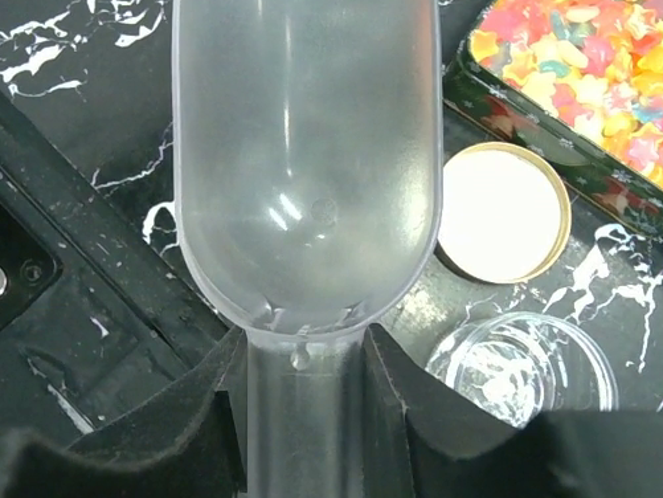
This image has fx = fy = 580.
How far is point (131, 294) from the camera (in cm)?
33.7
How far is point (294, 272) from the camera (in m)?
0.116
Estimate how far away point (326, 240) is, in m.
0.117
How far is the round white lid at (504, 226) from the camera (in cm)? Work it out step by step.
Actual size ~ 8.6 cm
Endpoints: (500, 284), (511, 143)
Size in pixels = sqrt((511 - 500)**2 + (284 - 143)**2) = 141 px
Distance = focal length * actual size / size in pixels = 580 * 8.6 / 141 = 35.4 cm
